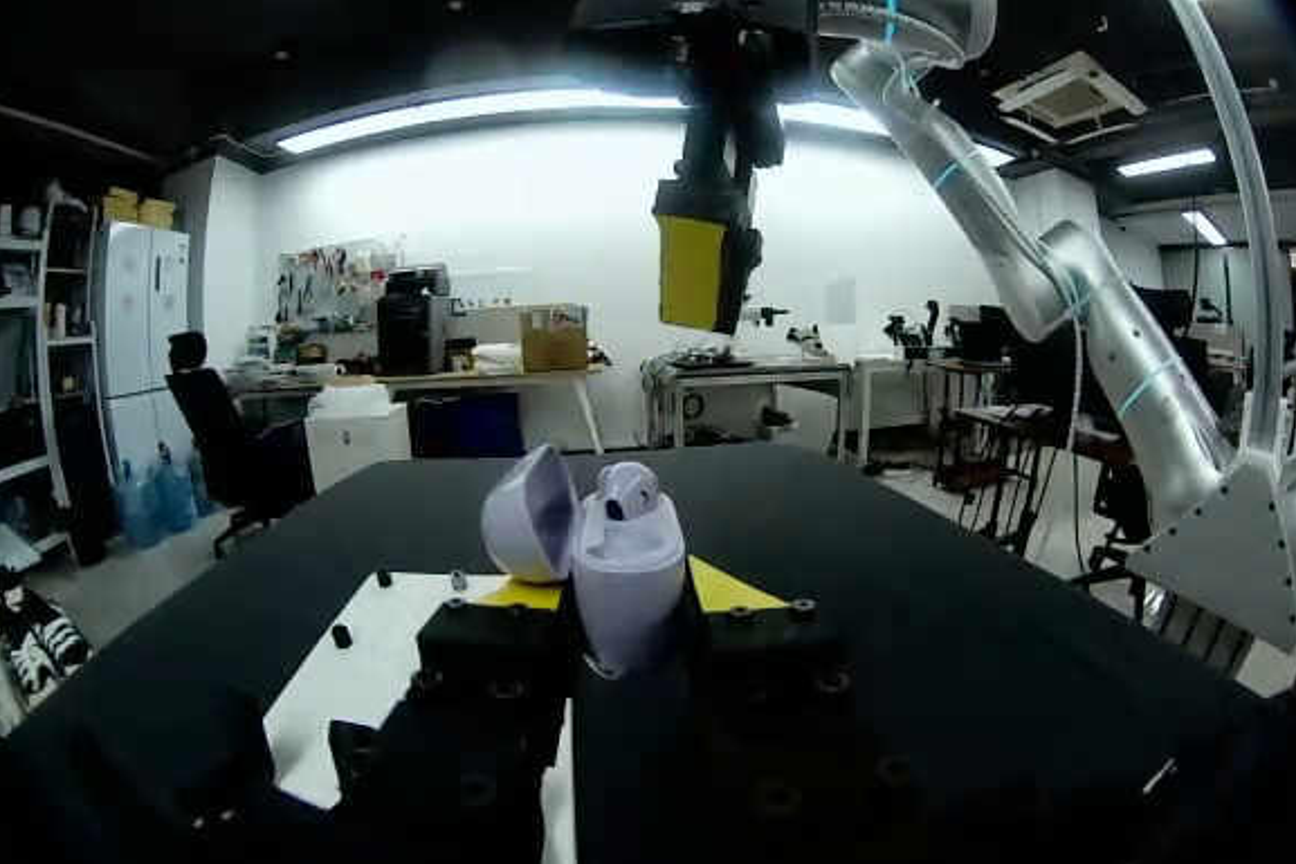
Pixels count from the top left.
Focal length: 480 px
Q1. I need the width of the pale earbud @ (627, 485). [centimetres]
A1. Somewhere near 1.5cm.

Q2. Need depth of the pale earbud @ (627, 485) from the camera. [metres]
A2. The pale earbud @ (627, 485) sits about 0.112m away.

